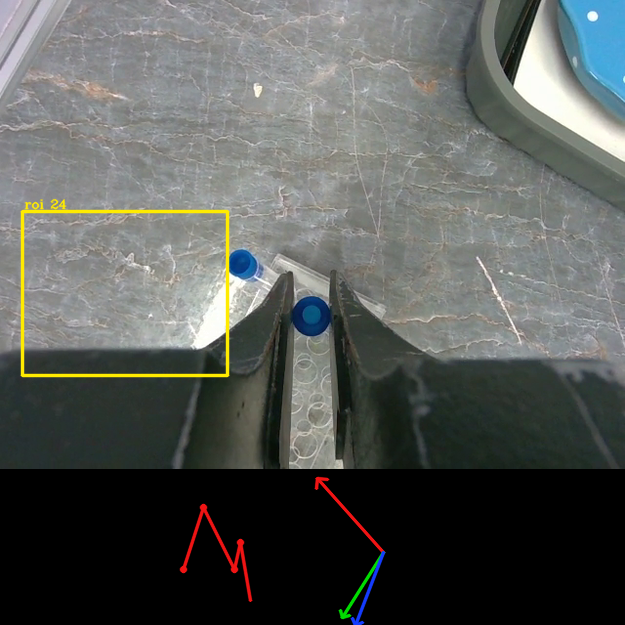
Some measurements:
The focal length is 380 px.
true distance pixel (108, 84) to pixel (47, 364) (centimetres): 29.2
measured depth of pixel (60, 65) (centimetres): 26.9
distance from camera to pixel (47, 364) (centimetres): 3.4
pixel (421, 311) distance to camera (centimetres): 27.0
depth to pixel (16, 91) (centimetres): 26.5
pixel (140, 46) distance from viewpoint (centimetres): 27.5
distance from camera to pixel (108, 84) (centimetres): 27.0
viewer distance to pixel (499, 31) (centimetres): 28.8
